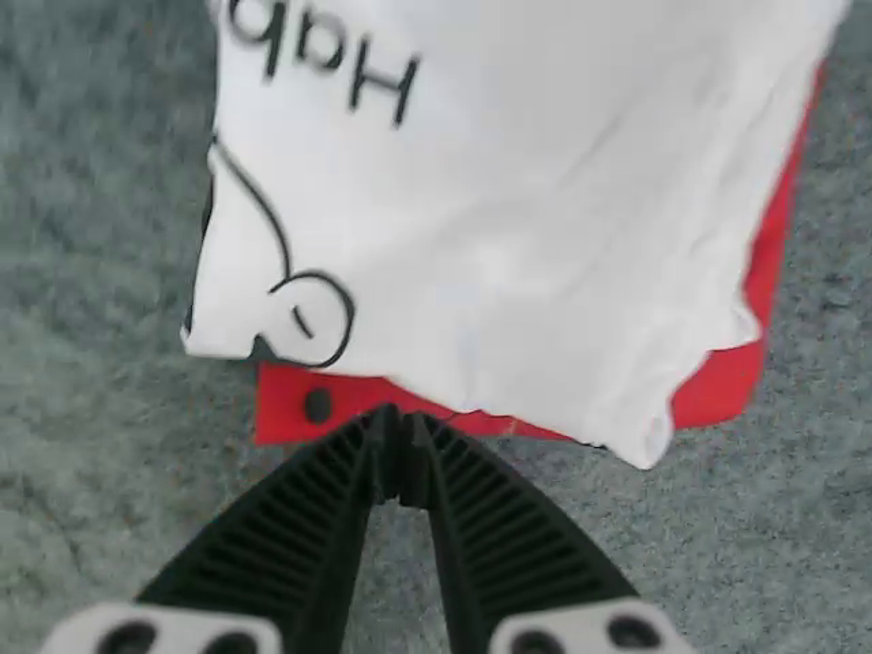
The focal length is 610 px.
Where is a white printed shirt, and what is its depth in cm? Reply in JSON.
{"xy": [518, 205], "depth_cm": 16.9}
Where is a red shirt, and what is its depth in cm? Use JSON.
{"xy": [709, 388], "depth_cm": 19.7}
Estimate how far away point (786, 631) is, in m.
0.265
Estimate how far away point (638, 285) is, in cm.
16.9
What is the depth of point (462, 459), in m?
0.112
